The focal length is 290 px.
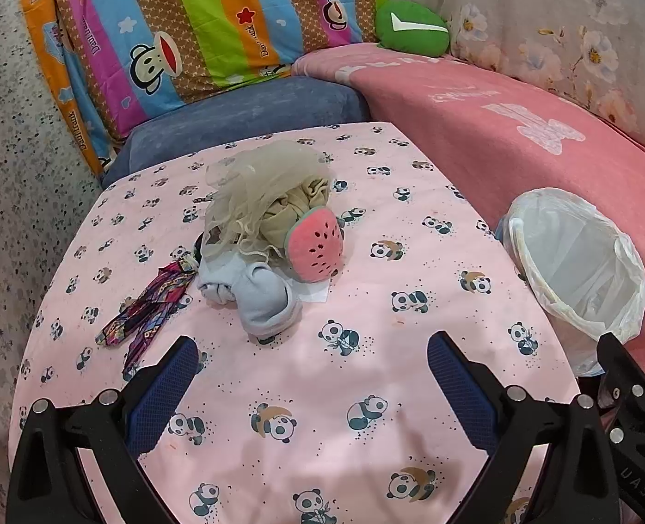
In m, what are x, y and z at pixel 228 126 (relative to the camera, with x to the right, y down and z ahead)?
(-0.241, -0.348, 0.647)

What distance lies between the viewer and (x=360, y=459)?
0.171m

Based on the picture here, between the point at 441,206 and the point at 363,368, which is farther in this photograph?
the point at 441,206

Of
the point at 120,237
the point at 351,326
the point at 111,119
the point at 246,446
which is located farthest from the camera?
the point at 111,119

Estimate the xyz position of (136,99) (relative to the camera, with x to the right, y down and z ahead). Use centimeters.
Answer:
(-63.0, -55.1, 69.6)

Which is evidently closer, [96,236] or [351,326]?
[351,326]

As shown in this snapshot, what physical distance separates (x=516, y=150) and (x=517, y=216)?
0.213m

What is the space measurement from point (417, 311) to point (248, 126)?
25.16 inches

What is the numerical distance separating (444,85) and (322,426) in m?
0.801

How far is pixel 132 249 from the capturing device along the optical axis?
1.128 feet

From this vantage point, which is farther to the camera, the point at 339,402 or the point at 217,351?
the point at 217,351

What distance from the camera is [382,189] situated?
37.5cm

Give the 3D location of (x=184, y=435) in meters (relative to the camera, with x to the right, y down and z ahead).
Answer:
(-0.113, 0.146, 0.184)

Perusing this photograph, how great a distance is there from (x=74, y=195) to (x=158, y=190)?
0.438m

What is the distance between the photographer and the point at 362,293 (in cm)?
26.9

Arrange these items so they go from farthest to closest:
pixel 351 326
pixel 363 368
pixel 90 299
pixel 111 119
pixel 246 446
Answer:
1. pixel 111 119
2. pixel 90 299
3. pixel 351 326
4. pixel 363 368
5. pixel 246 446

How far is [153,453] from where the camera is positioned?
0.171 m

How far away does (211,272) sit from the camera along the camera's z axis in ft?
0.833

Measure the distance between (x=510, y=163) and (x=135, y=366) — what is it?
641 millimetres

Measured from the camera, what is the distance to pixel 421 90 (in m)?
0.569

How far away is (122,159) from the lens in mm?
759

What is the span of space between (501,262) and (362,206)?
0.608ft

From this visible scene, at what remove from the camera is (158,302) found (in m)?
0.261
